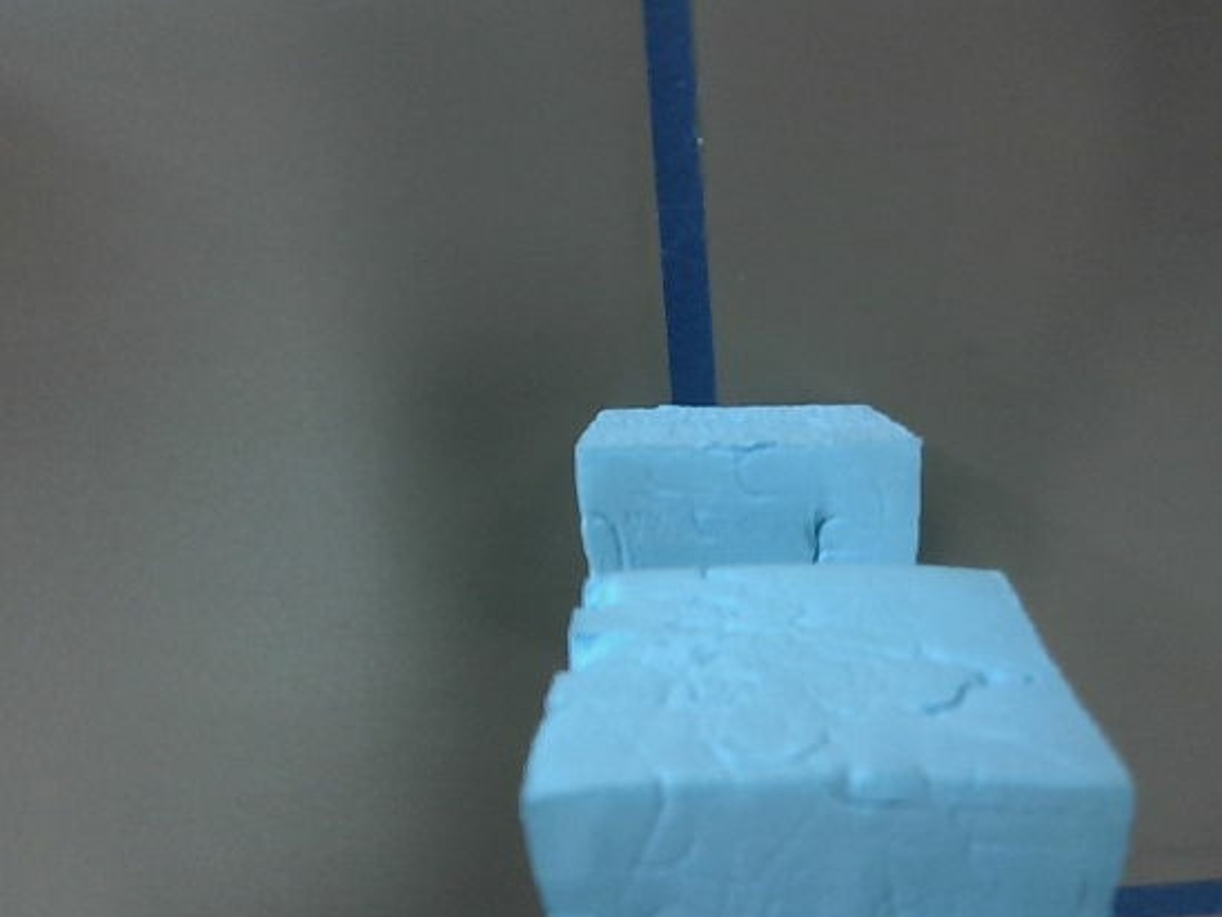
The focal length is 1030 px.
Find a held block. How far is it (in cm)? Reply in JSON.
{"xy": [829, 817], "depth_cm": 10.4}
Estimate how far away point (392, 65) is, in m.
0.21
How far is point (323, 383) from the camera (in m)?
0.23
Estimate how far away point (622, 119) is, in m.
0.21
